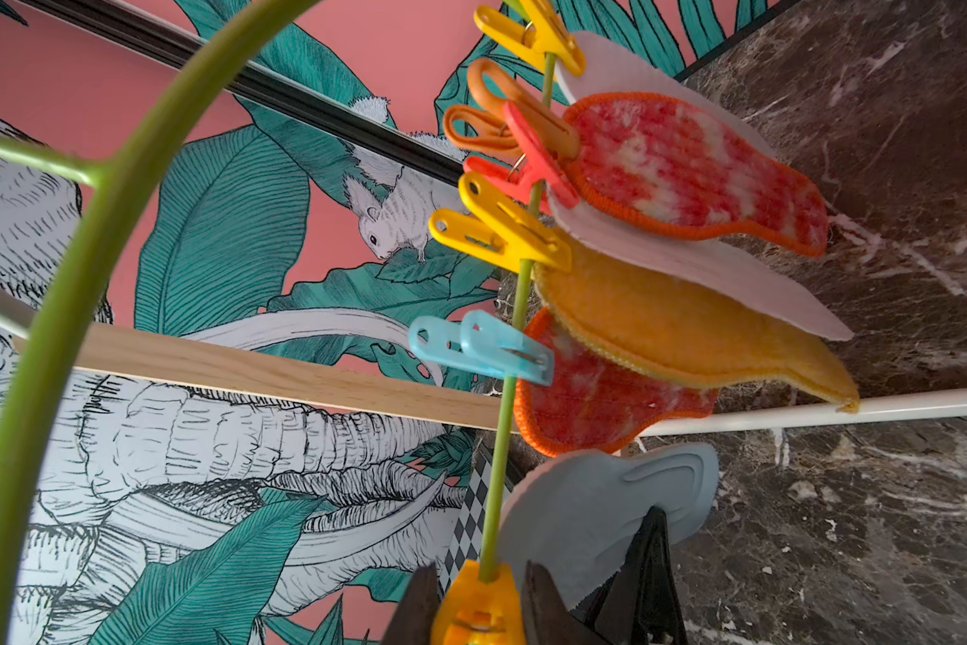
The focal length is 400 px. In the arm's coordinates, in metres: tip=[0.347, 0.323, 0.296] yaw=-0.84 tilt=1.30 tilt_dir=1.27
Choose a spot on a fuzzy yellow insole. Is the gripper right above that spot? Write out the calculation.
Fuzzy yellow insole: pixel (679, 341)
Spot straight below the gripper: (943, 594)
Error right in the picture: about 0.006 m, ignoring height (the point only appears left of the landing spot because of the viewpoint)
Error up in the picture: about 0.089 m
Picture right, in the arm's axes = (cos(yaw), sin(yaw)) = (cos(-0.84), sin(-0.84)) = (0.667, -0.745)
Picture up, in the arm's axes = (-sin(yaw), cos(yaw)) = (0.745, 0.667)
Move = error right * picture right + error up * picture up = 0.006 * (0.667, -0.745) + 0.089 * (0.745, 0.667) = (0.070, 0.055) m
New position = tip + move = (0.347, 0.323) + (0.070, 0.055) = (0.417, 0.378) m
Length of the move = sqrt(0.070^2 + 0.055^2) = 0.089 m
Lined up (within 0.02 m)? 0.089 >= 0.02, so no
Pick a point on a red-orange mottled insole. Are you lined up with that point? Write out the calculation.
Red-orange mottled insole: pixel (692, 176)
Spot straight below the gripper: (943, 594)
Error right in the picture: about 0.028 m, ignoring height (the point only appears left of the landing spot because of the viewpoint)
Error up in the picture: about 0.172 m
Picture right, in the arm's axes = (cos(yaw), sin(yaw)) = (cos(-0.84), sin(-0.84)) = (0.667, -0.745)
Picture up, in the arm's axes = (-sin(yaw), cos(yaw)) = (0.745, 0.667)
Move = error right * picture right + error up * picture up = 0.028 * (0.667, -0.745) + 0.172 * (0.745, 0.667) = (0.147, 0.094) m
New position = tip + move = (0.347, 0.323) + (0.147, 0.094) = (0.494, 0.417) m
Length of the move = sqrt(0.147^2 + 0.094^2) = 0.174 m
Lined up (within 0.02 m)? 0.174 >= 0.02, so no
